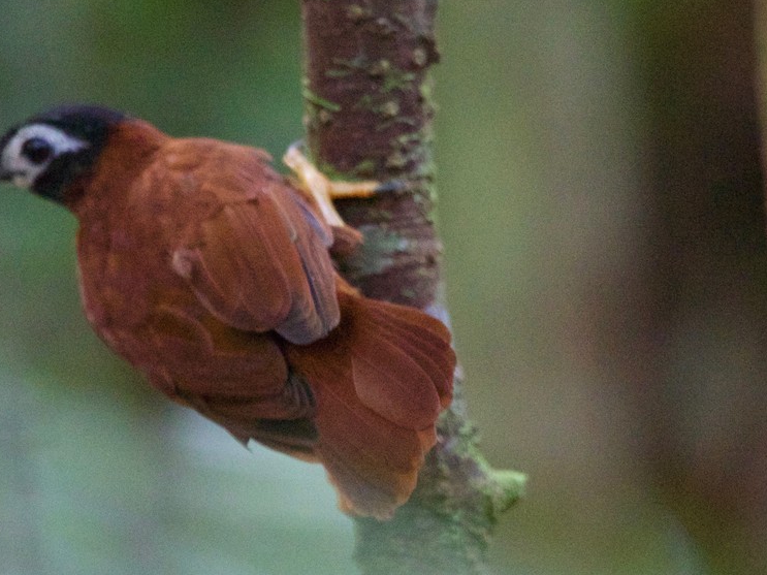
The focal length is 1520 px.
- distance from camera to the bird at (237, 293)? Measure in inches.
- 14.5 in
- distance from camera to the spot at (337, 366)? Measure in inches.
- 14.5 in
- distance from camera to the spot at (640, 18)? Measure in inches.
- 20.8 in
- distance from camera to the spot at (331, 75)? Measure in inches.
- 14.4 in
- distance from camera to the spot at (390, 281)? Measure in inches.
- 14.8 in
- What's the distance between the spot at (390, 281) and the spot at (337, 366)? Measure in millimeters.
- 26 mm
